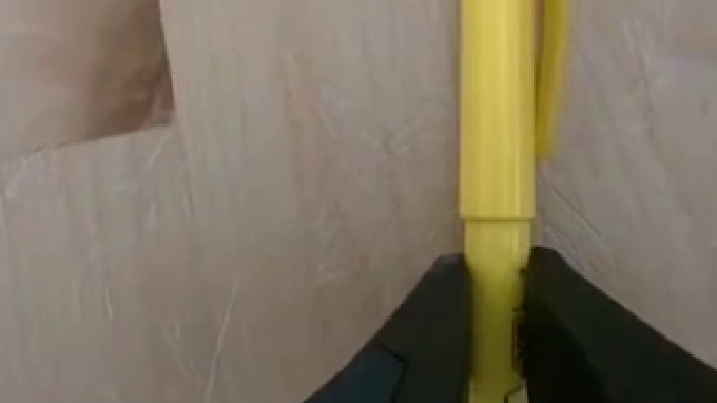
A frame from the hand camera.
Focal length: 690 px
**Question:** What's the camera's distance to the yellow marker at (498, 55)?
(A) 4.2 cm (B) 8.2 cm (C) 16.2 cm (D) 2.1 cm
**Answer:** (B)

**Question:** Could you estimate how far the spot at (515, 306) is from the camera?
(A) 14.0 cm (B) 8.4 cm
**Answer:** (B)

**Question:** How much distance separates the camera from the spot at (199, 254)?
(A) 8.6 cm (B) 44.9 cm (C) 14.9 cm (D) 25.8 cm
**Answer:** (A)

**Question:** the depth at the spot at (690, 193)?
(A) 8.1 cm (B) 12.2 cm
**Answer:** (A)

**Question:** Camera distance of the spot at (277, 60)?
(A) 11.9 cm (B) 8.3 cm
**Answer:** (B)

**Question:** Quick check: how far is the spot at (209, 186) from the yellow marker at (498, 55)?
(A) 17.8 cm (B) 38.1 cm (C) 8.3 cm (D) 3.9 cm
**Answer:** (D)

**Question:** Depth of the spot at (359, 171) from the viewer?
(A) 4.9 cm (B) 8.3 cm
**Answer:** (B)

